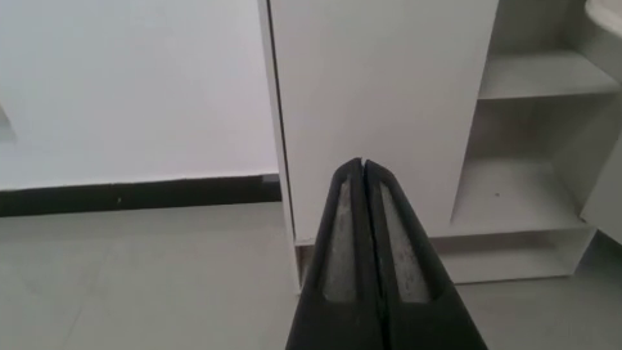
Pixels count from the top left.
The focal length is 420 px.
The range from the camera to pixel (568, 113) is sixty-one centimetres.
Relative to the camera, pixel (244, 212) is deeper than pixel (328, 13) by forty centimetres.
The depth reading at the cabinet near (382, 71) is forty-four centimetres.
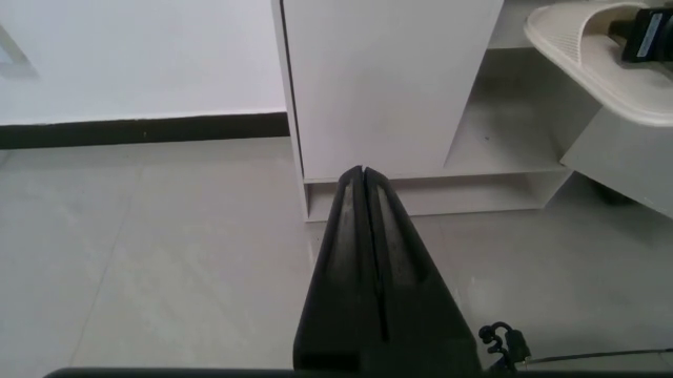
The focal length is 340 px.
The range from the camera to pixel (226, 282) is fifty-seven centimetres.
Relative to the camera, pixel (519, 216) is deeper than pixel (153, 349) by fourteen centimetres.
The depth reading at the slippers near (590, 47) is thirty-one centimetres.
